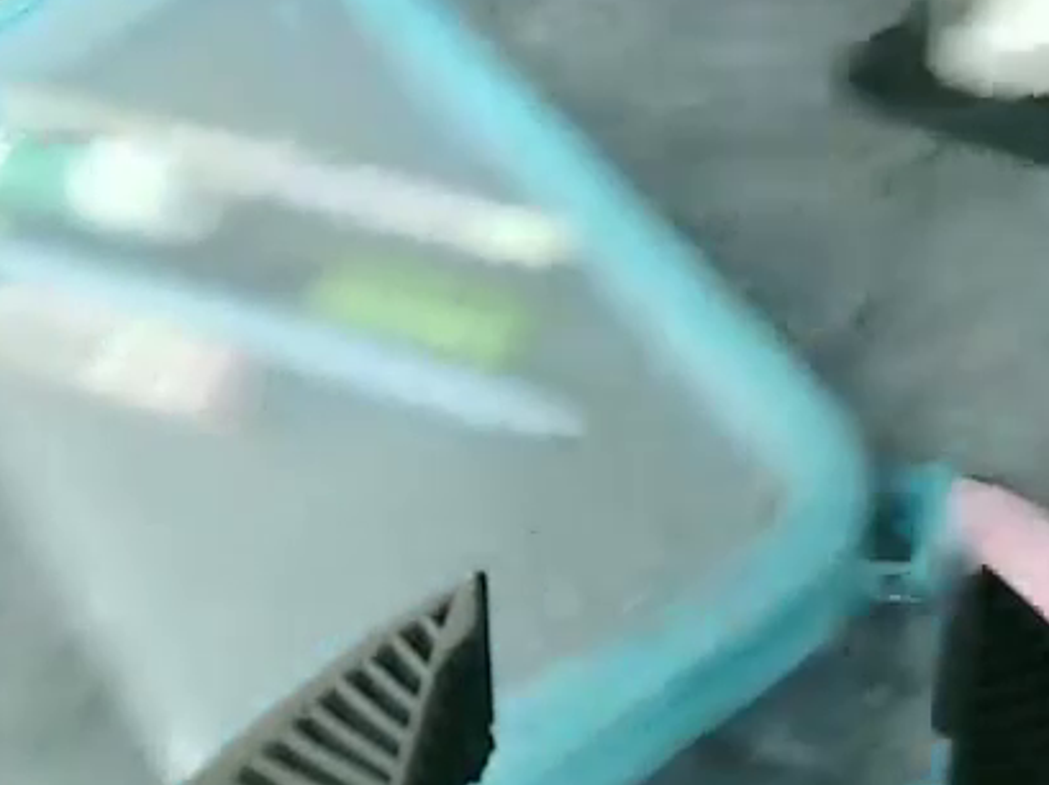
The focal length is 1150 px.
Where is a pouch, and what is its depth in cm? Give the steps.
Location: (316, 334)
Opposite edges: (41, 563), (641, 203)
Size in the image = sqrt((641 - 41)**2 + (563 - 203)**2) = 700 px
Real size ~ 13.7 cm
Distance from the camera = focal length * real size / size in the image = 1150 * 13.7 / 700 = 22.5 cm
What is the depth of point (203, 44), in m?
0.262
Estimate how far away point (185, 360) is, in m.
0.234
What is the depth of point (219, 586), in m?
0.213
